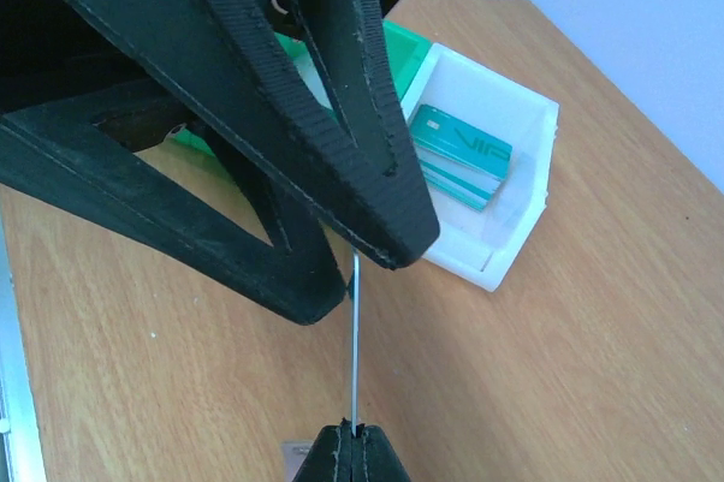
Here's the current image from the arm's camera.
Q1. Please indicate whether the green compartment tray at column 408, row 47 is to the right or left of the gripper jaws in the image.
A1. Right.

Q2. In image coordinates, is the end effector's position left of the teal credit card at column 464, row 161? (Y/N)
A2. Y.

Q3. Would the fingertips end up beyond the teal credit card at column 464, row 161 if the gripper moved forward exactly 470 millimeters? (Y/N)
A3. Y.

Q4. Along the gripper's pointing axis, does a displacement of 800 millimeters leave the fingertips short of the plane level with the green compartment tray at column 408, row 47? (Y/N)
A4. N.

